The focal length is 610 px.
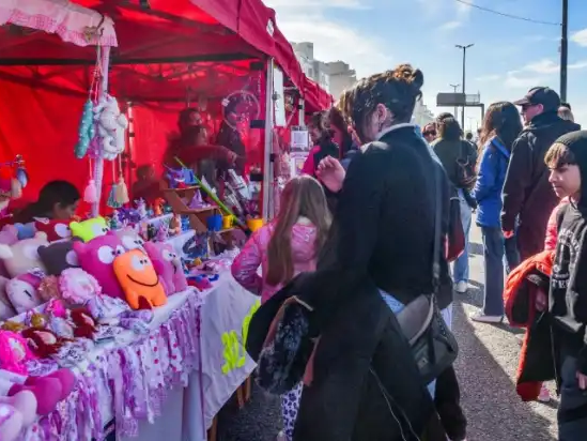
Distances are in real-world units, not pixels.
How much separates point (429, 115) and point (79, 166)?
6267 centimetres

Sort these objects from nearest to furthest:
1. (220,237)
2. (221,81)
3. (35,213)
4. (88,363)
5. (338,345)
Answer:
(338,345), (88,363), (35,213), (220,237), (221,81)

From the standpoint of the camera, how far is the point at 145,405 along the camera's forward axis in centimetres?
252

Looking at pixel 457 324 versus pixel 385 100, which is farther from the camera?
pixel 457 324

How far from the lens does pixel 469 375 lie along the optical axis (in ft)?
14.3

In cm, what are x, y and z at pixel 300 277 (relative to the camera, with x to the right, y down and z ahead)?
(2, 18, 194)

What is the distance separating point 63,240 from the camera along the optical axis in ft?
9.93

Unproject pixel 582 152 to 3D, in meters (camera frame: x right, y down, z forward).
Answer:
(1.08, -0.26, 2.36)

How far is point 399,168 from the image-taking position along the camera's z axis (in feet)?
6.27

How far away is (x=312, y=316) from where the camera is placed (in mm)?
1877

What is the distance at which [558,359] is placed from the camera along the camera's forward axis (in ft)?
8.00

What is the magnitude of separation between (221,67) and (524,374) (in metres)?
5.07

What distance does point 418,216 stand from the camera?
192 centimetres

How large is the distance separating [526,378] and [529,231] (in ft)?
6.82

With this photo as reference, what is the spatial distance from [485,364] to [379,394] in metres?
2.94

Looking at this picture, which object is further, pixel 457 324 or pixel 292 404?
pixel 457 324

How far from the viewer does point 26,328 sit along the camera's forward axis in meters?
2.35

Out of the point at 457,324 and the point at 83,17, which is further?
the point at 457,324

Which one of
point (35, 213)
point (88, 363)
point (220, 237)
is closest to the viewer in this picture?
point (88, 363)

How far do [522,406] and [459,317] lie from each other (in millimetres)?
1860

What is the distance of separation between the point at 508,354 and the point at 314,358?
132 inches

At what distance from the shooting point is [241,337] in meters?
3.45

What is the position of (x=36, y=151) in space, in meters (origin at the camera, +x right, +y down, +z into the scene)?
(-3.00, -0.81, 6.99)
